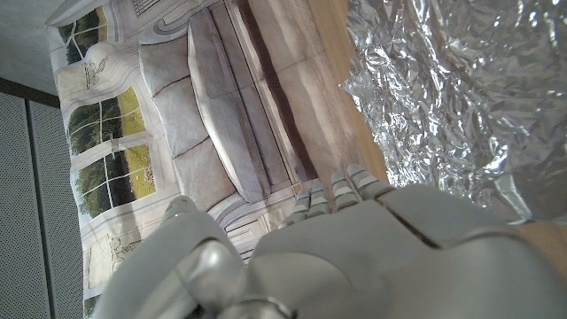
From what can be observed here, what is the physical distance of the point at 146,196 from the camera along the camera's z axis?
572 millimetres

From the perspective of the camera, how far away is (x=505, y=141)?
0.451 feet

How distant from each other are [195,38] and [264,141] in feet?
1.299

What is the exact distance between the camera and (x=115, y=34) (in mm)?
687

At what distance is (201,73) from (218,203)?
354mm

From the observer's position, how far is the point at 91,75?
0.684m

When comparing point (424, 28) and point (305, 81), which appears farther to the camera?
point (305, 81)

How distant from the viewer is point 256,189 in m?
0.504

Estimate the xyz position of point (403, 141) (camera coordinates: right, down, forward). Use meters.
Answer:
(0.164, -0.028, 0.261)

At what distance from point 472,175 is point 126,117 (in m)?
0.823

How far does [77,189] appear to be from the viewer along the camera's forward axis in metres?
0.597

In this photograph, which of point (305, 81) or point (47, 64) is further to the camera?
point (47, 64)

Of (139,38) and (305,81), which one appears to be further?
(139,38)

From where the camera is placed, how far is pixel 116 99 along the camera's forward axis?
0.656 metres

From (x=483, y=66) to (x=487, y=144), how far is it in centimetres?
5.3

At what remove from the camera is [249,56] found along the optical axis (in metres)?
0.585

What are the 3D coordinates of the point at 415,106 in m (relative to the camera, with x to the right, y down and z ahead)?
(0.156, -0.061, 0.226)

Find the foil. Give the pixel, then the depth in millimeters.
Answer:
(461, 97), 166 millimeters
